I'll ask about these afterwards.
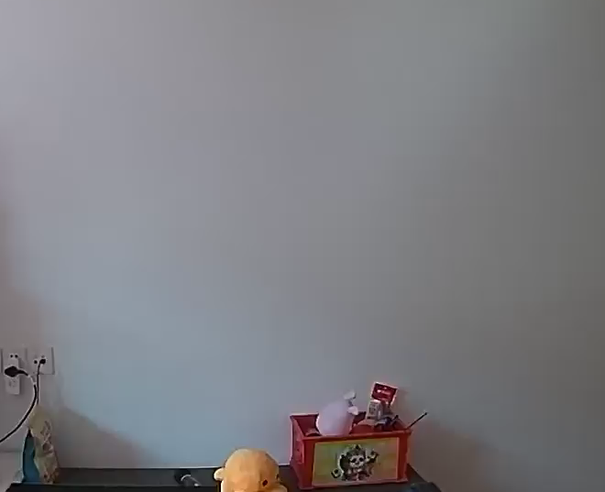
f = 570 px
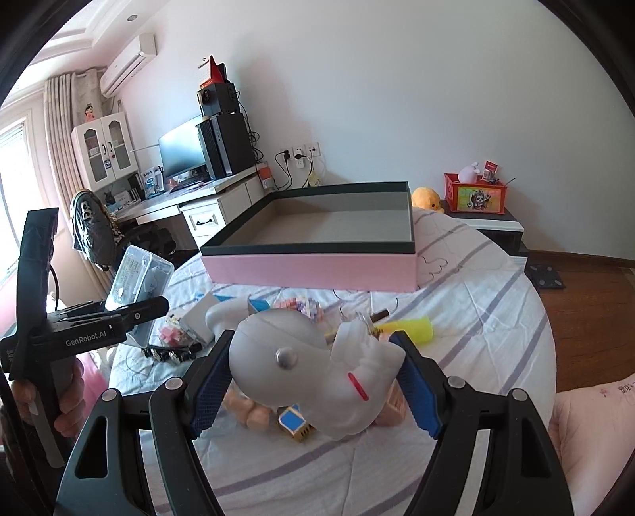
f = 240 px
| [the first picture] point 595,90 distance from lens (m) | 2.04 |
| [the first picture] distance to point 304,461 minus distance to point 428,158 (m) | -0.35 |
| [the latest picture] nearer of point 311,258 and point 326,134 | point 311,258 |
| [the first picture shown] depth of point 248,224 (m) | 1.73 |
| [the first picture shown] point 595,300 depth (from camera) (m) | 1.98 |
